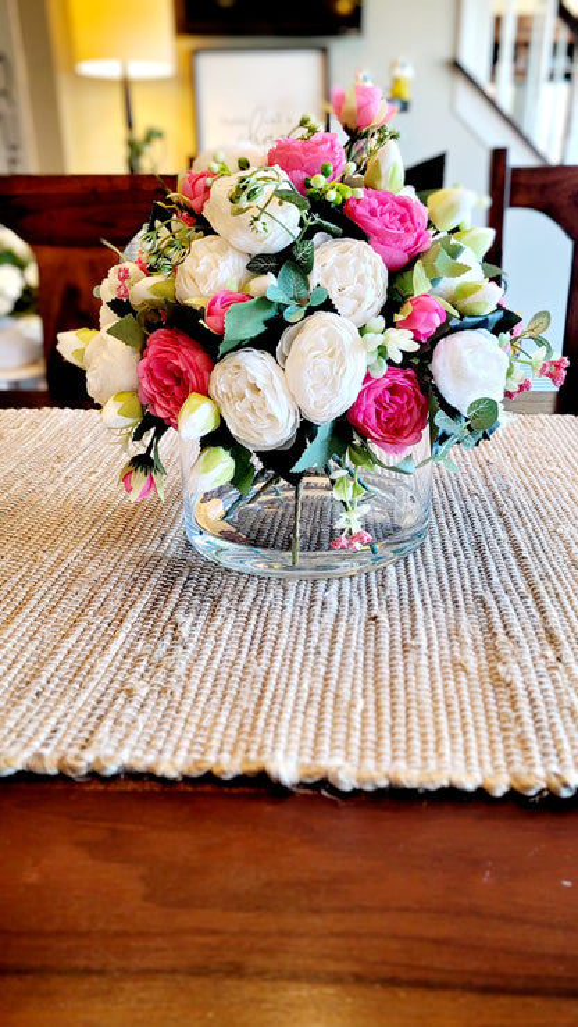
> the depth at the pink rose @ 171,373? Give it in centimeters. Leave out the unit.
65.9
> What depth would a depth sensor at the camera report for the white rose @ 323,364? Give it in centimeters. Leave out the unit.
61.7
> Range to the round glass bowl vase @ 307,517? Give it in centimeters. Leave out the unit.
76.3
